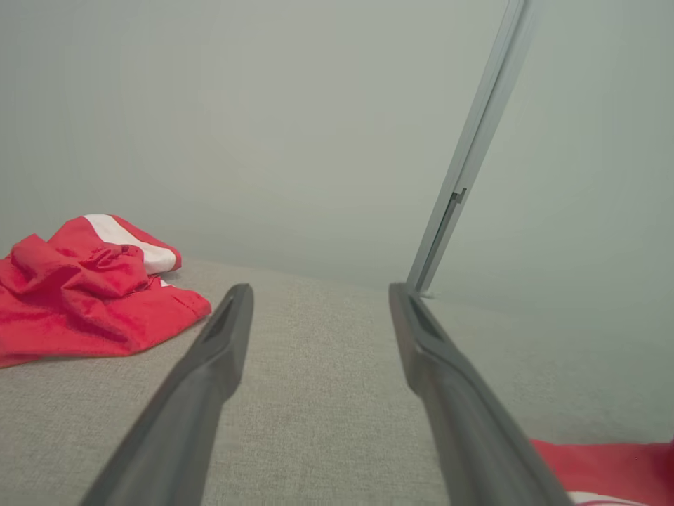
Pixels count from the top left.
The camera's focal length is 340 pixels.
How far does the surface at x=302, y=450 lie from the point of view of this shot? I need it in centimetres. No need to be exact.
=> 23
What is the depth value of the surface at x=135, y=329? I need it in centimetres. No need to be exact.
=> 29
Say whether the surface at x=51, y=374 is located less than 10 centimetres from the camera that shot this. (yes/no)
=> No.
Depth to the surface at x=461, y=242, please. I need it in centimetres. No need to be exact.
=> 82
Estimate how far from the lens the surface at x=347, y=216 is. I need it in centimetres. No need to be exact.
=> 75
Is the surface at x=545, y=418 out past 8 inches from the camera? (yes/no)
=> Yes.
